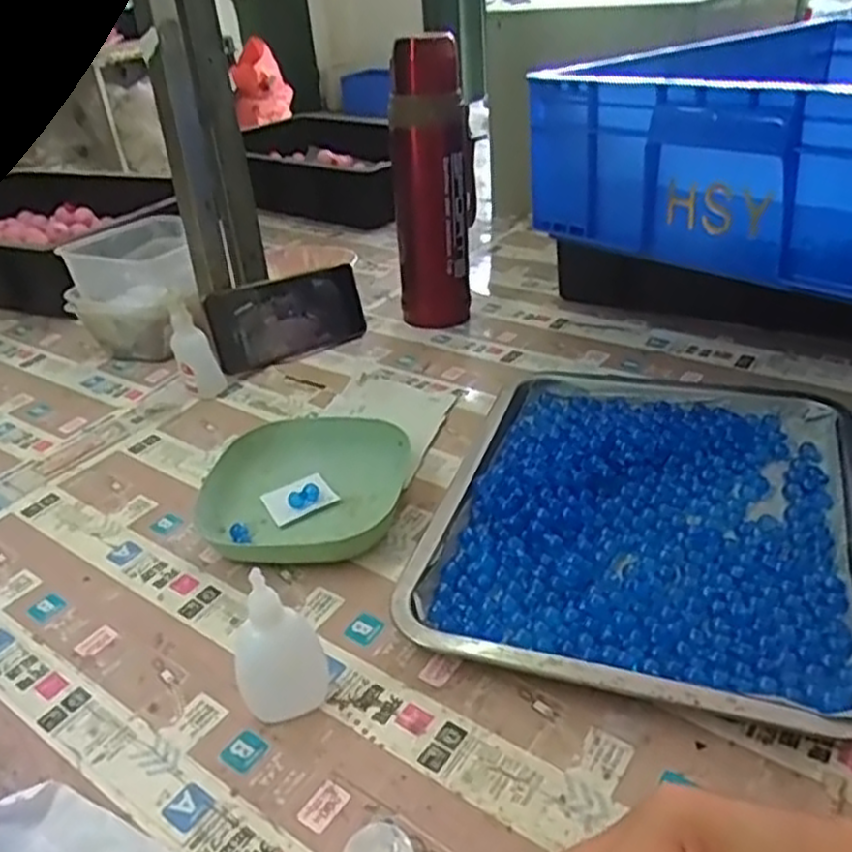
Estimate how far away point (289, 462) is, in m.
0.543
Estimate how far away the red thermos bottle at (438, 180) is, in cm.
77.2
